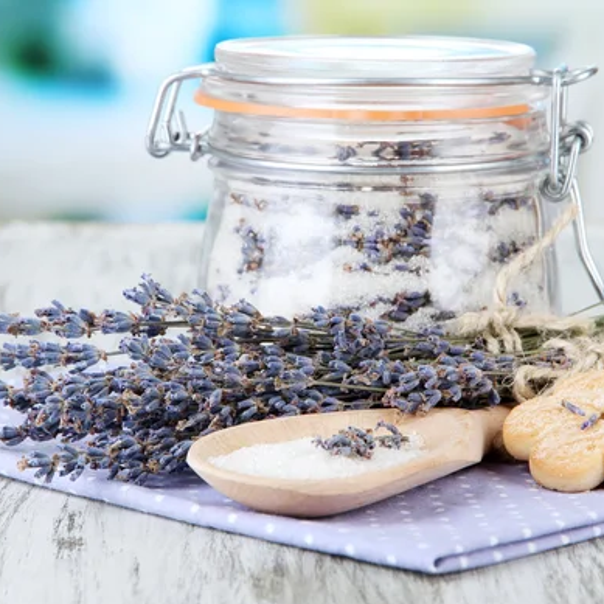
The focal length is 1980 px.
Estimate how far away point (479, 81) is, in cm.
56.9
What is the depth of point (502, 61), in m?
0.583
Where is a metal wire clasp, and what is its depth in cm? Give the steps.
Location: (569, 160)
Edges: (559, 67), (603, 300)
Size in the image = √((603 − 559)² + (300 − 67)²) = 237 px
Physical size ≈ 7.3 cm
Distance = focal length × physical size ÷ size in the image = 1980 × 7.3 ÷ 237 = 61.0 cm
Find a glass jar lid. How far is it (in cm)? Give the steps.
Location: (370, 76)
Edges: (205, 79), (544, 89)
Size in the image = √((544 − 205)² + (89 − 79)²) = 339 px
Physical size ≈ 9.8 cm
Distance = focal length × physical size ÷ size in the image = 1980 × 9.8 ÷ 339 = 57.2 cm
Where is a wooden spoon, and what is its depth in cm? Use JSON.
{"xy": [435, 429], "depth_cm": 53.1}
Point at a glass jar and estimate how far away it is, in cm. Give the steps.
Location: (374, 174)
Edges: (151, 152), (573, 187)
Size in the image = √((573 − 151)² + (187 − 152)²) = 423 px
Physical size ≈ 12.3 cm
Distance = focal length × physical size ÷ size in the image = 1980 × 12.3 ÷ 423 = 57.6 cm
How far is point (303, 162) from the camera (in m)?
0.576
